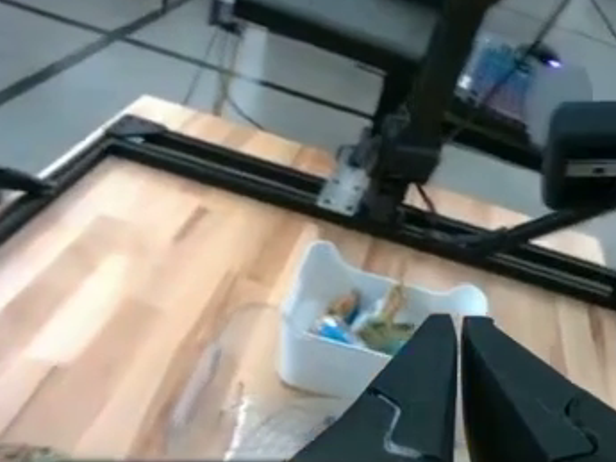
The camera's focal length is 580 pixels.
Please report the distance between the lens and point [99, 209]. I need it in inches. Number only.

28.1

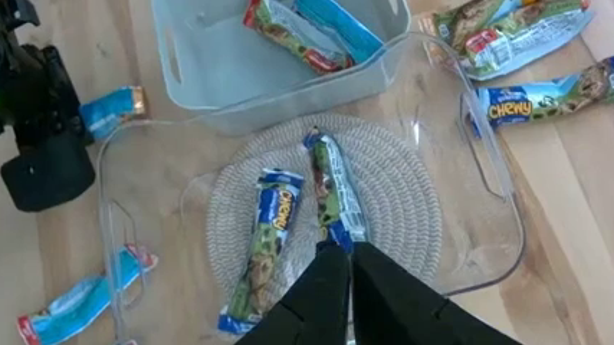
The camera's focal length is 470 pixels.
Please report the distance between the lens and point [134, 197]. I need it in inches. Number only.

17.0

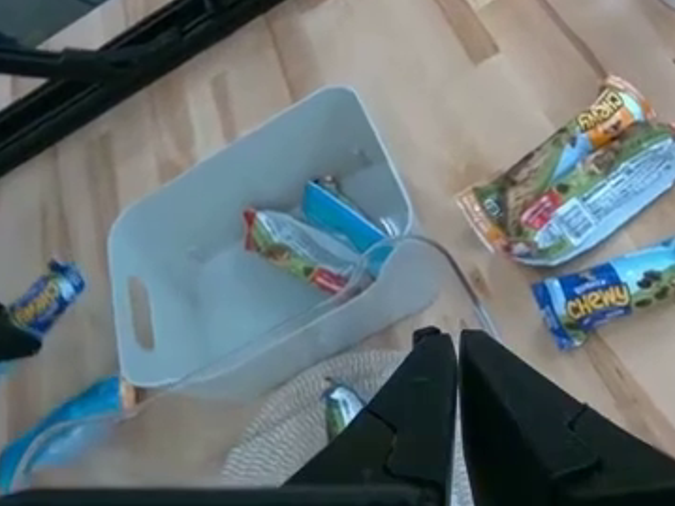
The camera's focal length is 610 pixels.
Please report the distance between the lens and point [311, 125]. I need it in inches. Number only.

16.3

